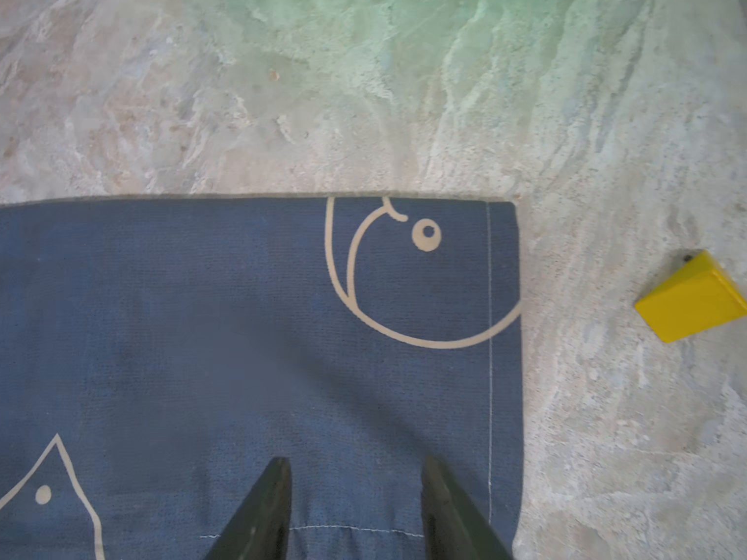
Q1. To center the gripper on the pillowcase @ x=205, y=328, go left or right?
A1. left

Q2. With respect to the gripper, is the yellow block @ x=692, y=297 located on the left or on the right?
A2. right

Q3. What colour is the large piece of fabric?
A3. The fabric is dark blue.

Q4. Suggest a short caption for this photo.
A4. Patterned cloth and a small block on a mottled surface

Q5. Tell me the distance from the camera to the pillowcase @ x=205, y=328.
A5. approximately 23.3 centimeters

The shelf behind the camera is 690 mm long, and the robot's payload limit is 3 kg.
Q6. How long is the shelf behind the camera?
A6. 690 mm

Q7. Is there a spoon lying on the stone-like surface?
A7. No, there isn't.

